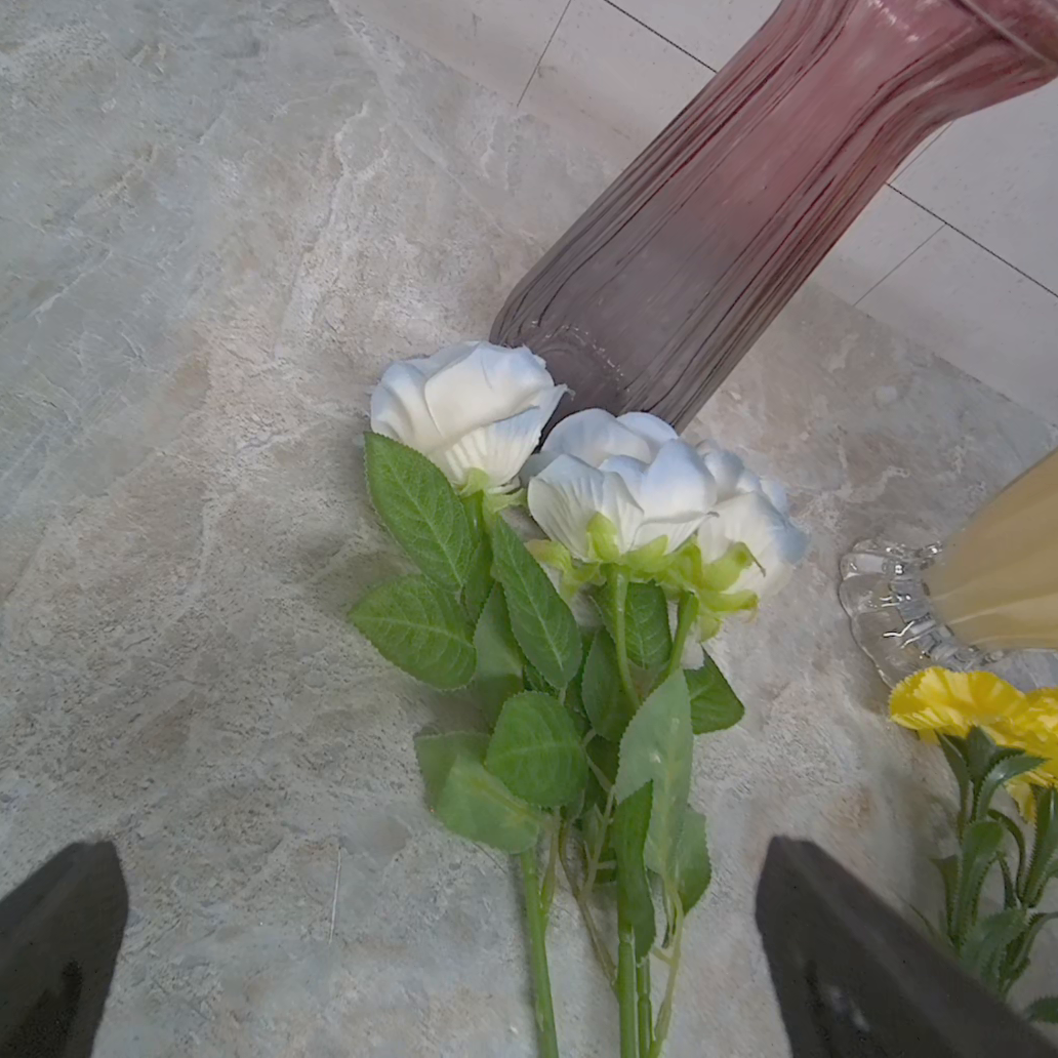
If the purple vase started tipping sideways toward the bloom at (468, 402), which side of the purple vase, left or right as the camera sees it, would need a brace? left
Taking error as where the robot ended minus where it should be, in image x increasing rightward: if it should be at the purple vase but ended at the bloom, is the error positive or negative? negative
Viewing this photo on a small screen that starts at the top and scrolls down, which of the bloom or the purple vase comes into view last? the bloom
